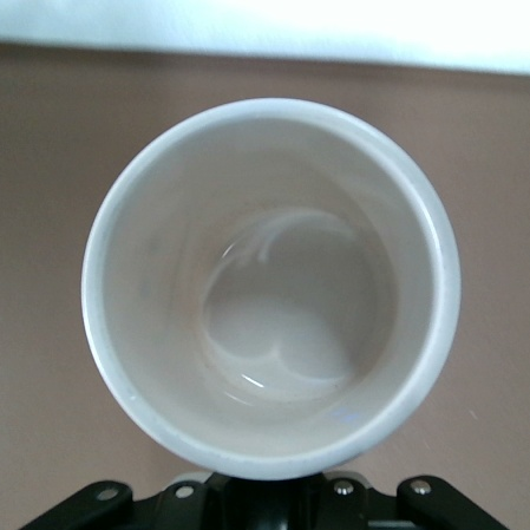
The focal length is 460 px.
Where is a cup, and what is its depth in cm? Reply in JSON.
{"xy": [272, 270], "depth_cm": 19.9}
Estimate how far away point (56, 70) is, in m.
0.209
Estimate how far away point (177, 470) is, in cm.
21.0
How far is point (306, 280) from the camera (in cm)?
19.9
